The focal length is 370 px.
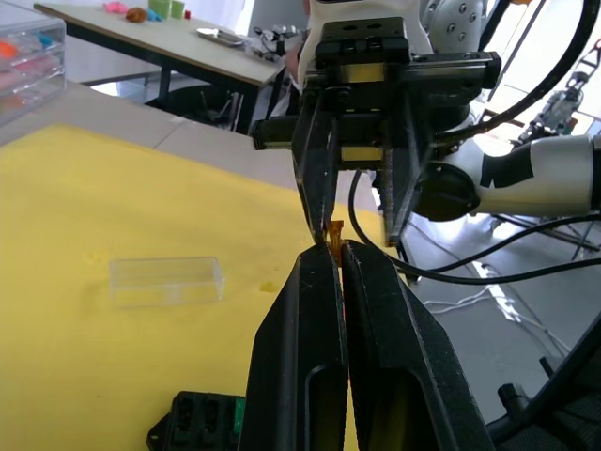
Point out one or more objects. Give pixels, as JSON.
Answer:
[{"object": "clear cover", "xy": [165, 281]}]

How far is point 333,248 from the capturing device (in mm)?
97

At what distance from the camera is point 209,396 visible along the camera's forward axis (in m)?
0.218

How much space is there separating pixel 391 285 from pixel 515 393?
2.311ft

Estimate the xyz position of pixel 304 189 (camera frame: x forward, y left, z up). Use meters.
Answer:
(0.127, -0.002, 0.011)

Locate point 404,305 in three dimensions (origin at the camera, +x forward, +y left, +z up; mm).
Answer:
(67, -19, -15)

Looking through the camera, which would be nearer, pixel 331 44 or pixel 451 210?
pixel 331 44

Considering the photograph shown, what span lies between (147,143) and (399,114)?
0.544 m

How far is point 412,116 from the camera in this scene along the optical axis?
0.138 metres

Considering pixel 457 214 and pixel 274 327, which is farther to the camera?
pixel 457 214

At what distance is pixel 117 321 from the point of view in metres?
0.280

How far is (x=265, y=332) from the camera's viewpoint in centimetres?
6.6

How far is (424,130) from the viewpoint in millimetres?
134

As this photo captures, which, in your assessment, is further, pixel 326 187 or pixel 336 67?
pixel 336 67

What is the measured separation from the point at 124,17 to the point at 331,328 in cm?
149.0

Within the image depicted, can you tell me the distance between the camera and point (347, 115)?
0.537ft

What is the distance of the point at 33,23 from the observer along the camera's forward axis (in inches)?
22.04

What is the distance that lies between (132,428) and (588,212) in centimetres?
37.4
